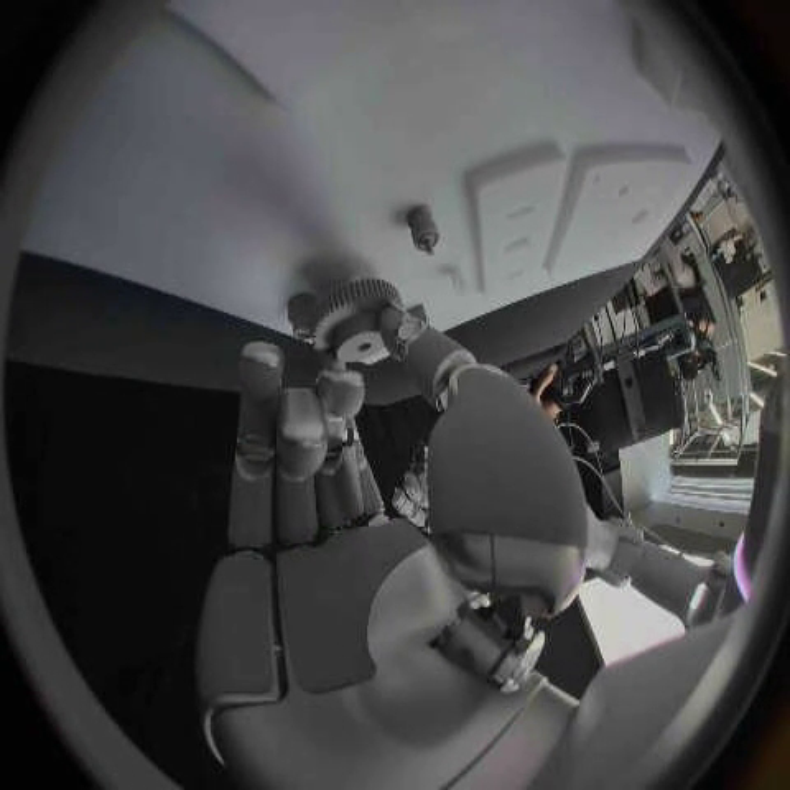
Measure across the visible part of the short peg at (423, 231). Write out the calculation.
Actual size ≈ 2.3 cm
Opposite edges: (414, 206), (432, 254)
Apparent size = √((432 - 414)² + (254 - 206)²) = 51 px
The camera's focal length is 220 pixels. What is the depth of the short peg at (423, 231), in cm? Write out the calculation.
Distance from the camera = focal length · actual size / apparent size = 220 · 2.3 / 51 = 9.9 cm
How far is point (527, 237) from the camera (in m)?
0.119
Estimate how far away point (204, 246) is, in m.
0.076
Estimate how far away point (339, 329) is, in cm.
13.0
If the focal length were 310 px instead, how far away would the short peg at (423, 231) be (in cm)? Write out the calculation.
Distance from the camera = focal length · actual size / apparent size = 310 · 2.3 / 51 = 14.0 cm
